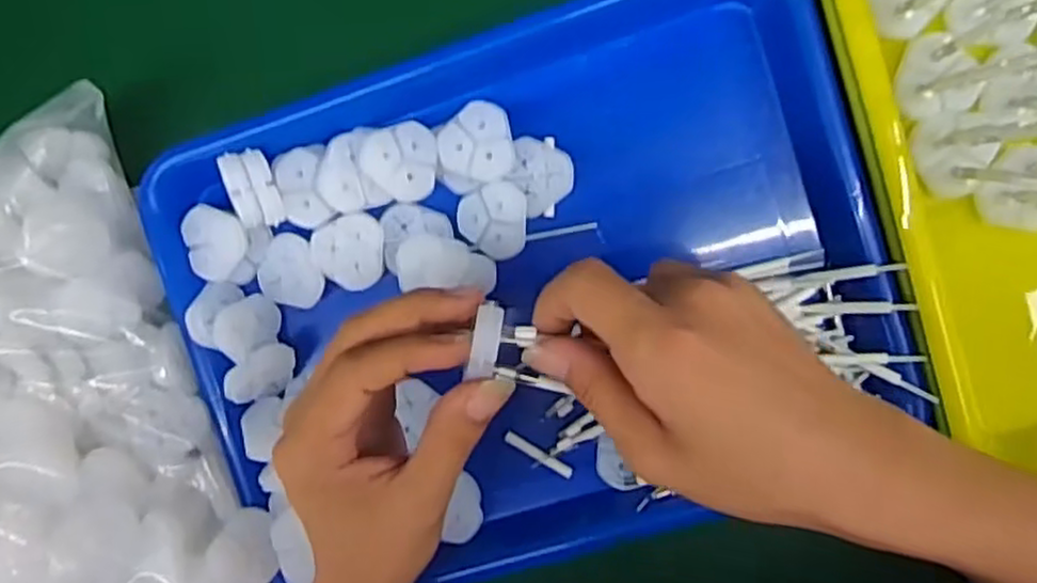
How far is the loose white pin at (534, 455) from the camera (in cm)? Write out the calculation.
Opposite edges: (505, 435), (572, 476)
True span ≈ 4.0 cm
Apparent span = sqrt((572 - 505)^2 + (476 - 435)^2) = 79 px
Focal length ≈ 760 px
Distance = focal length * true span / apparent span = 760 * 4.0 / 79 = 38.5 cm
